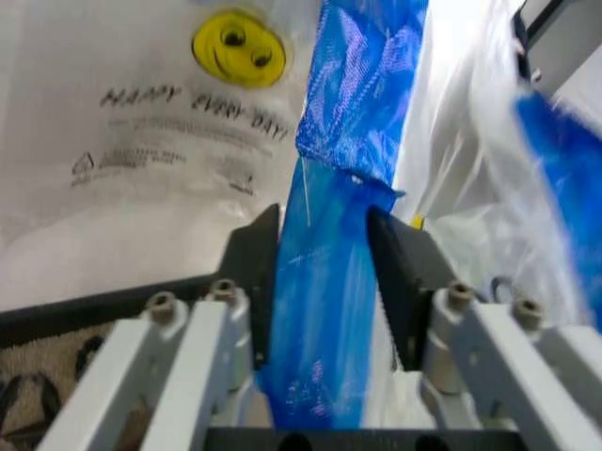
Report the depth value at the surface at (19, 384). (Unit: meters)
0.35

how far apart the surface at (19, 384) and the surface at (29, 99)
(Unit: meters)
0.28

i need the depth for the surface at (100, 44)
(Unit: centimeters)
20

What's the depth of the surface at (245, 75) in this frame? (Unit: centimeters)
30

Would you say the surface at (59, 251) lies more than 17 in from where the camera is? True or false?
false

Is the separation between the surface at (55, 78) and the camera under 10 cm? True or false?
false

